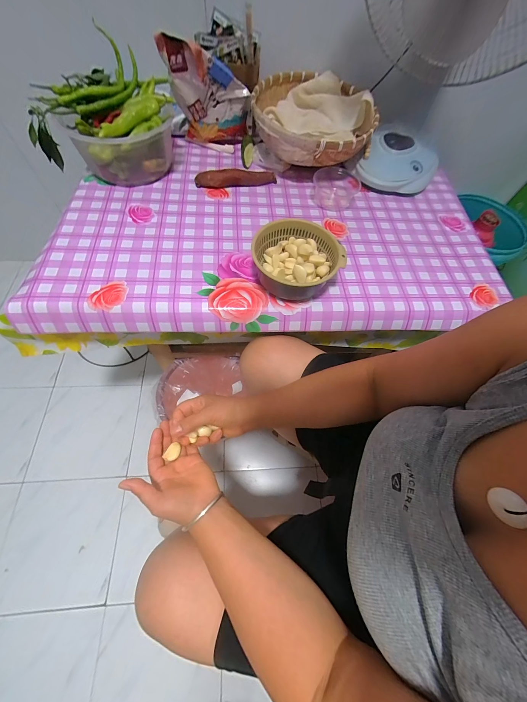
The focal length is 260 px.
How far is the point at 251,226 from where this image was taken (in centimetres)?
56.2

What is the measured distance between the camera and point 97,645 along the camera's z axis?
0.644 metres

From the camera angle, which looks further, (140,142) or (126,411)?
(126,411)

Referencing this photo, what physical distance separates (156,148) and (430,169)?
2.255 feet

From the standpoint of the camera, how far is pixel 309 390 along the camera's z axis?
15.49 inches

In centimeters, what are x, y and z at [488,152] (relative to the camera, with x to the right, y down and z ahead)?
(75.3, -66.6, 86.3)

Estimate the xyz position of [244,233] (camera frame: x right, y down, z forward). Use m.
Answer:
(-0.041, -0.251, 0.553)

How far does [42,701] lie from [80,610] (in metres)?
0.161

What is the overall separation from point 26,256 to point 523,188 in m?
2.061

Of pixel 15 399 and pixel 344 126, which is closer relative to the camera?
pixel 344 126

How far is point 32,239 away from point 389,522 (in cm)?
147.9

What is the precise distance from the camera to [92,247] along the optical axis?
19.86 inches

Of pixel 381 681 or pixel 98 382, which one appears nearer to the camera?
pixel 381 681

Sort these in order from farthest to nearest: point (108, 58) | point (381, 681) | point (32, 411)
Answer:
point (32, 411), point (108, 58), point (381, 681)

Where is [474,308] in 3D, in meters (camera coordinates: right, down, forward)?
(0.420, -0.084, 0.515)

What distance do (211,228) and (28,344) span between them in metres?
0.429

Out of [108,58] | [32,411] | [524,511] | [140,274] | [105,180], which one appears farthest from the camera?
[32,411]

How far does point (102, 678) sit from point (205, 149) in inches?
52.87

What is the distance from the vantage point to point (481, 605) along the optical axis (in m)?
0.165

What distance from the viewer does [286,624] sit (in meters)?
0.264

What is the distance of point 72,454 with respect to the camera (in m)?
0.827

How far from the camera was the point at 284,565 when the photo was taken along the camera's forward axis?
1.028ft

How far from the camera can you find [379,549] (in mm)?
232
